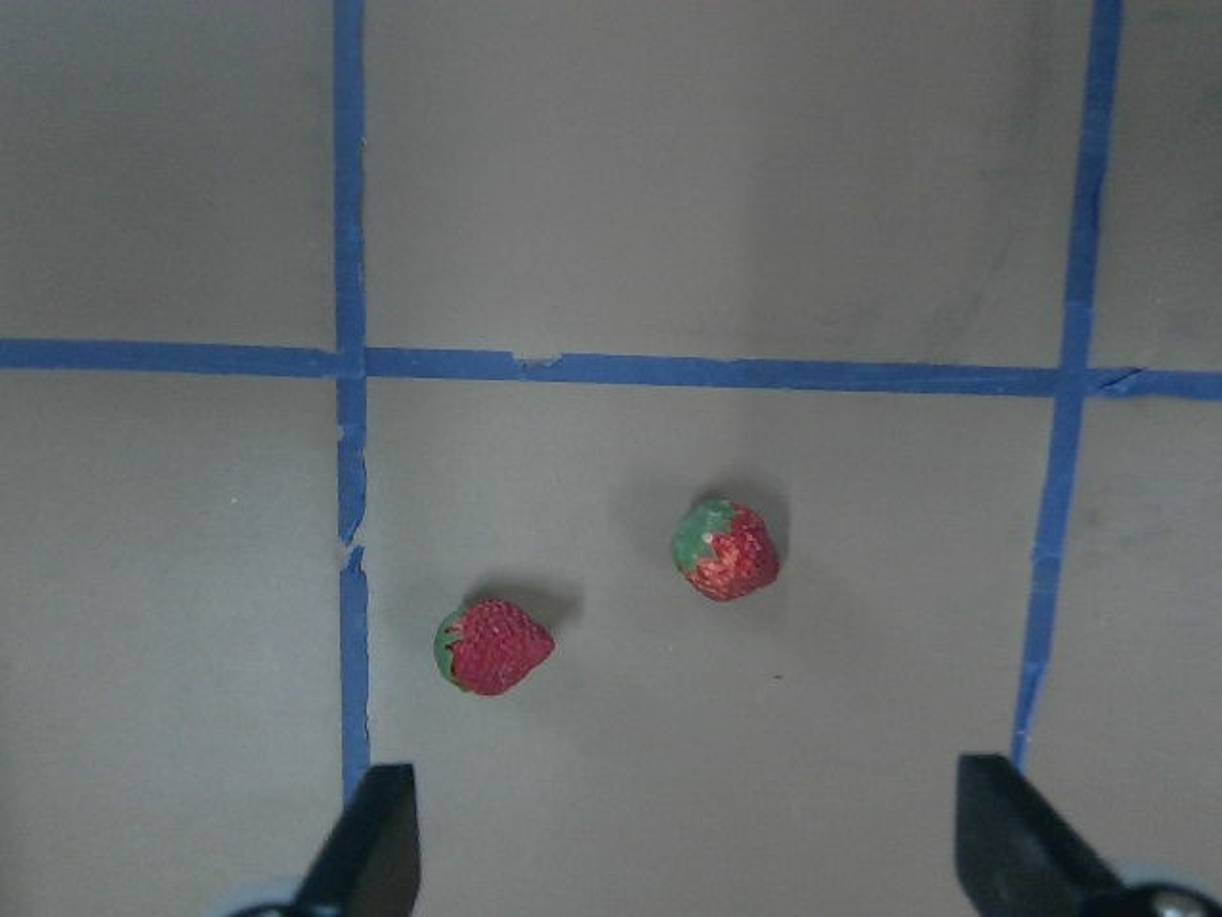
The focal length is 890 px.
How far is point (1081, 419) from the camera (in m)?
0.301
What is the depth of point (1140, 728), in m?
0.320
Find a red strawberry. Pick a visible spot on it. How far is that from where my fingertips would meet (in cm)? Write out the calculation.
Where the fingertips would meet: at (680, 781), depth: about 16.0 cm
Red strawberry: at (489, 644), depth: about 28.5 cm
Forward = object depth - fingertip depth = 28.5 - 16.0 = 12.5 cm
Right of the fingertips: about -5.2 cm
Down from the fingertips: about 0.1 cm
Total distance = sqrt(forward^2 + right^2 + down^2) = sqrt(12.5^2 + (-5.2)^2 + 0.1^2) = 13.5 cm
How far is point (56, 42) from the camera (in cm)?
27.9
